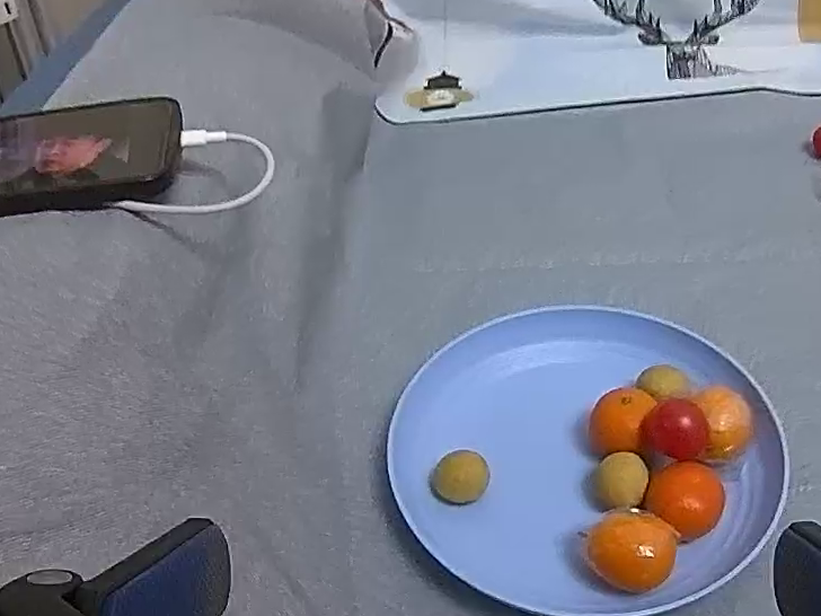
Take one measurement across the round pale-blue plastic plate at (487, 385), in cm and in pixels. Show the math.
Real span ≈ 19.7 cm
Edge pixels: (387, 440), (787, 490)
Apparent span = √((787 − 387)² + (490 − 440)²) = 403 px
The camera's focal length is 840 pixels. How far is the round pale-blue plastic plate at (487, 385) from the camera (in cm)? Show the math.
Distance from the camera = focal length × real span ÷ apparent span = 840 × 19.7 ÷ 403 = 41.1 cm
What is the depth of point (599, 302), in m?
0.520
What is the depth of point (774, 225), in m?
0.575
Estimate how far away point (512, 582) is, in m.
0.369
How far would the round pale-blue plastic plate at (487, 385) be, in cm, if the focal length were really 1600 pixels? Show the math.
Distance from the camera = focal length × real span ÷ apparent span = 1600 × 19.7 ÷ 403 = 78.2 cm
